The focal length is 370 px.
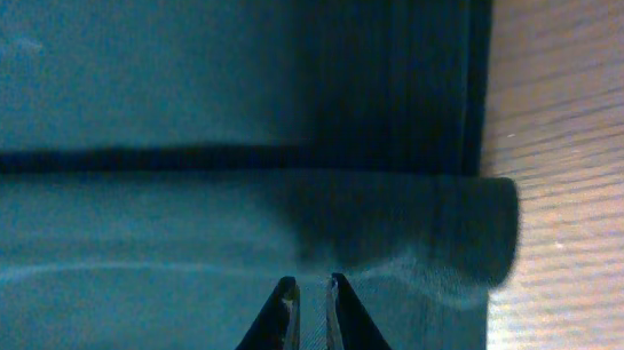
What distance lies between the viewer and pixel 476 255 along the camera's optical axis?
0.114 m

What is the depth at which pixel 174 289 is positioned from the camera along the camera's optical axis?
139 millimetres

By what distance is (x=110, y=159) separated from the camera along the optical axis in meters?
0.123

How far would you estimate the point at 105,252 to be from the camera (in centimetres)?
13.4

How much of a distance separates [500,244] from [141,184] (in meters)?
0.116

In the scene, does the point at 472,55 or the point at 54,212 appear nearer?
the point at 472,55

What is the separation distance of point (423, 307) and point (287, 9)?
0.103 meters

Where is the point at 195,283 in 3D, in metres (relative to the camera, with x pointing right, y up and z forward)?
(-0.043, -0.039, 0.136)

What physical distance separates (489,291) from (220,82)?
0.349 feet

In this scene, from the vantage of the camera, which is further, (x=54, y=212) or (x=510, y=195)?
(x=54, y=212)

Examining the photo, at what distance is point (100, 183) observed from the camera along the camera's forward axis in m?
0.126

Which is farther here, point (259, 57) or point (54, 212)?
point (54, 212)

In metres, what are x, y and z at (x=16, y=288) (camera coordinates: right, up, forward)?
(-0.119, -0.046, 0.149)

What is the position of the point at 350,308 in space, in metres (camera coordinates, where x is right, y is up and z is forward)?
(0.008, -0.027, 0.075)

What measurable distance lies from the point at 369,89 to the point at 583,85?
54 millimetres

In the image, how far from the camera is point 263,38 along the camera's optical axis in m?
0.101

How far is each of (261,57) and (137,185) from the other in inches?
2.38

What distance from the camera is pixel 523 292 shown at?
0.389ft

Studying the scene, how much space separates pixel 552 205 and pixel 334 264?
67 millimetres

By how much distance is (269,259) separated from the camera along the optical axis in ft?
0.412

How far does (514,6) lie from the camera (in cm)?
8.9
